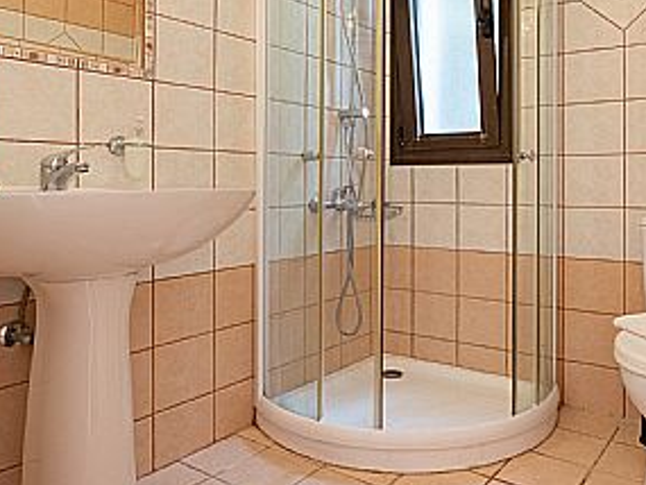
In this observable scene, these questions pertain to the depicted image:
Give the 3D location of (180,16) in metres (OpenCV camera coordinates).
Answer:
(-0.39, -0.65, 1.86)

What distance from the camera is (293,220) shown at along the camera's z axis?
2.12 m

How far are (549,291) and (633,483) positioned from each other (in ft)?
2.20

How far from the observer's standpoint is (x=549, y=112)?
2.10 meters

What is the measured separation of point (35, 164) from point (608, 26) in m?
1.78

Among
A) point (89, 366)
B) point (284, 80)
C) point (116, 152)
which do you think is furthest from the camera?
point (284, 80)

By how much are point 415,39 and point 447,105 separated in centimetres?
25

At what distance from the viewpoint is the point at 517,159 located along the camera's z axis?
2065 mm

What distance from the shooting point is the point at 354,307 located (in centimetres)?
211

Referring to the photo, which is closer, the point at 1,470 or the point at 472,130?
the point at 1,470

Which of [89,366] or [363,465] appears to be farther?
[363,465]

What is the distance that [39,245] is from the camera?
117 centimetres

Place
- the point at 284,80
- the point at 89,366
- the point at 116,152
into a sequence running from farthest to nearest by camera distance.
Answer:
the point at 284,80, the point at 116,152, the point at 89,366

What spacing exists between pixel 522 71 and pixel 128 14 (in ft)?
3.92

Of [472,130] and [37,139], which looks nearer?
[37,139]

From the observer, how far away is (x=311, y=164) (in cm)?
205

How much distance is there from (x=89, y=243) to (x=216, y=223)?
0.29 m

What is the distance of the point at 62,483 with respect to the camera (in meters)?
1.39

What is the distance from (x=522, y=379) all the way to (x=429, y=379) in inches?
15.3

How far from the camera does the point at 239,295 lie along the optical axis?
7.02 feet

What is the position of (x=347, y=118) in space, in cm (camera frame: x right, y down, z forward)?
(9, -39, 202)

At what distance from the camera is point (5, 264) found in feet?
4.00

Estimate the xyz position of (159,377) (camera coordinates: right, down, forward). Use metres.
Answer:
(-0.44, 0.37, 1.91)
